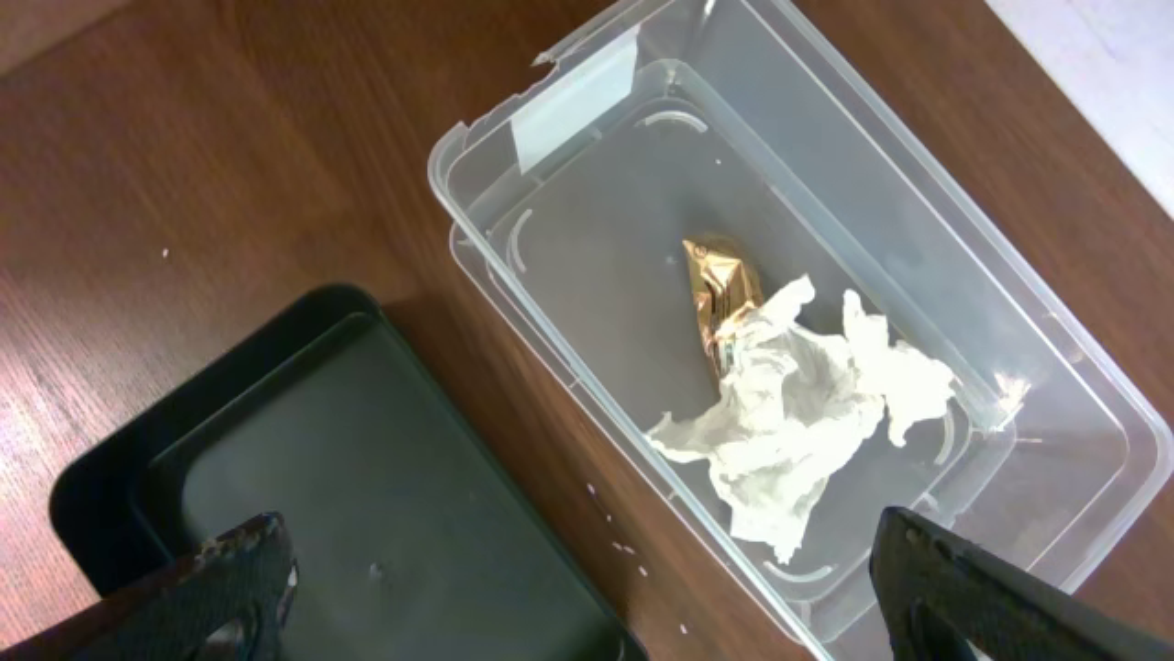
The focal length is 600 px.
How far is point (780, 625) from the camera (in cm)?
33.9
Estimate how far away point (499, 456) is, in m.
0.343
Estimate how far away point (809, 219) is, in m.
0.367
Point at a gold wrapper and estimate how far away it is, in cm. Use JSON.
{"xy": [723, 276], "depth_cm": 33.1}
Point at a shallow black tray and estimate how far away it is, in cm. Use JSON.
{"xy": [316, 432], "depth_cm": 33.6}
